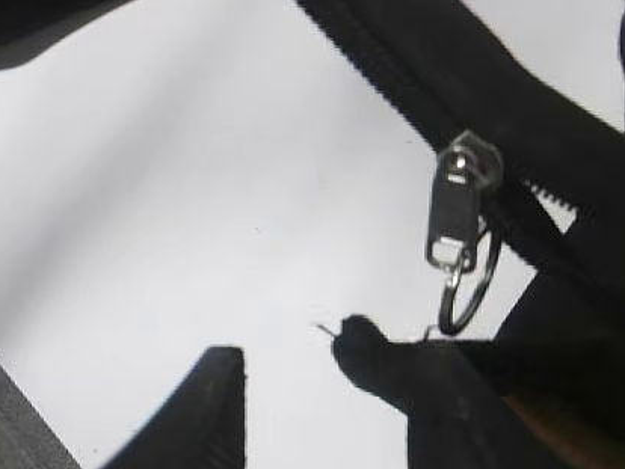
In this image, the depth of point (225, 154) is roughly 39.6 cm.
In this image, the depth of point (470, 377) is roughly 10.2 cm.
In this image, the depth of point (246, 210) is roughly 38.4 cm.
